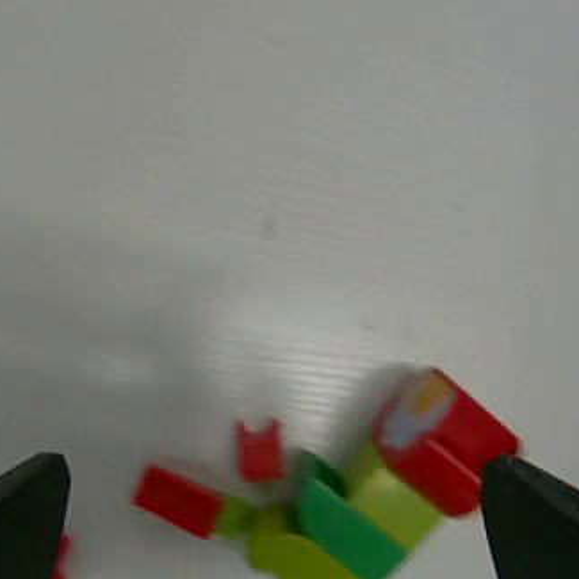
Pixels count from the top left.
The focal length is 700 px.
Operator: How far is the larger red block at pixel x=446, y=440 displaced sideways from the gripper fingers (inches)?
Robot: 2 inches to the right
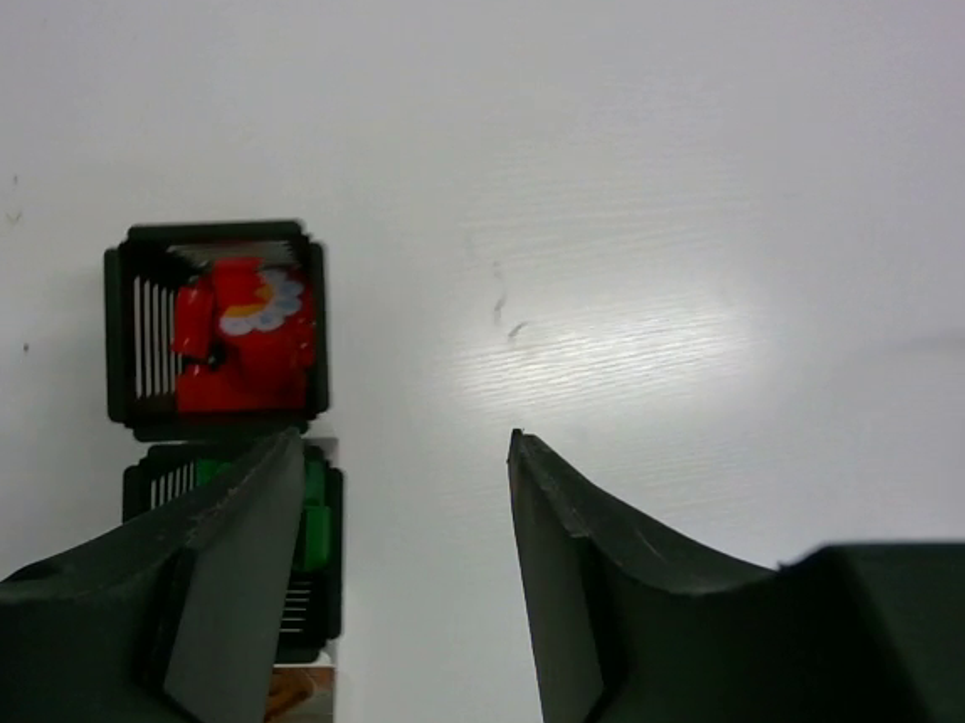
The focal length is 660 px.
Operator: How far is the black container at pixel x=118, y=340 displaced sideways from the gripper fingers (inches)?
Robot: 5 inches to the left
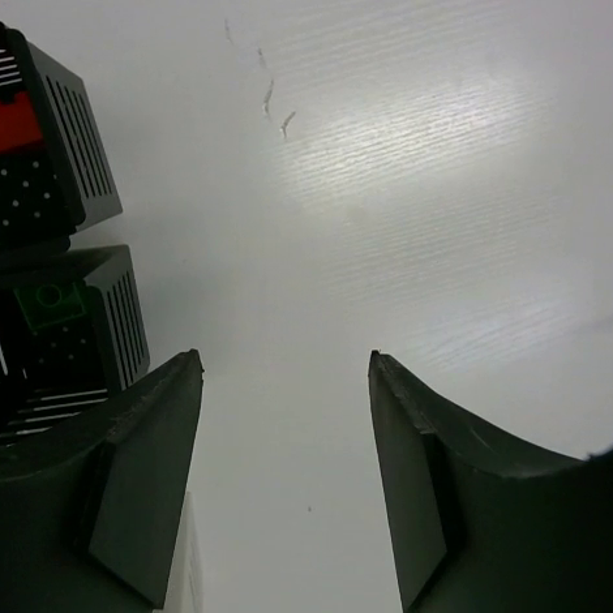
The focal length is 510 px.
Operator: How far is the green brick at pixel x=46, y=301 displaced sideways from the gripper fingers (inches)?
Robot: 5 inches to the left
